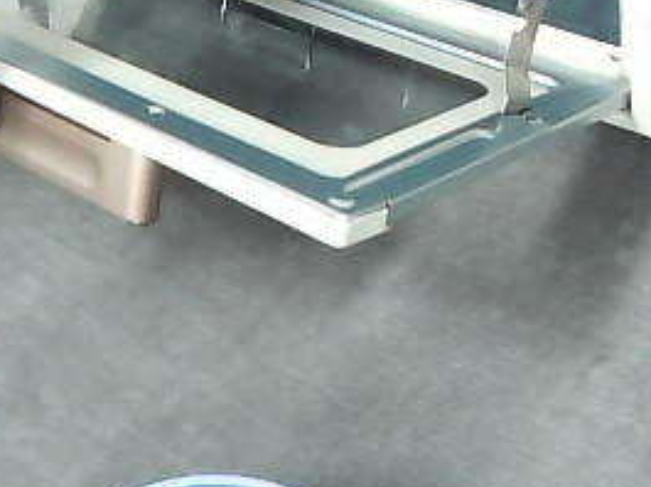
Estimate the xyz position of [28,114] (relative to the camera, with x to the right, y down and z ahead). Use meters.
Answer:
(-0.102, -0.044, 0.381)

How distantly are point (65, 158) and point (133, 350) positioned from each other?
3.40 inches

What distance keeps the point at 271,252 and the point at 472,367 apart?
0.321 feet

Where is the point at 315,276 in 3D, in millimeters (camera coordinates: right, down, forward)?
(-4, 13, 428)

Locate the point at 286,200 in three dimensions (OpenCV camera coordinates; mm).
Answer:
(-11, -11, 298)

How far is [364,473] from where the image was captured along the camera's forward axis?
374 millimetres

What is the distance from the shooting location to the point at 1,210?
0.490m

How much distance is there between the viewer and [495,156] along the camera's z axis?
0.340 meters

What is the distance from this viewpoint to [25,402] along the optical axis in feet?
1.394

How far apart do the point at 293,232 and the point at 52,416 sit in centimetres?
11.9

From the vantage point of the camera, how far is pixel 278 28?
48.2 centimetres

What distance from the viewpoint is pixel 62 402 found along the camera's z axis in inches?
16.58

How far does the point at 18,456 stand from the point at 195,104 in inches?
6.15

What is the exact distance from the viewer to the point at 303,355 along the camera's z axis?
40.8 centimetres

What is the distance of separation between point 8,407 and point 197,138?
163 mm

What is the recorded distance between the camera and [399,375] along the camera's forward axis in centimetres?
39.4

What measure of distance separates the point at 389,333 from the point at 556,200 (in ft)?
0.264

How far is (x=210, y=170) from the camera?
0.315 meters
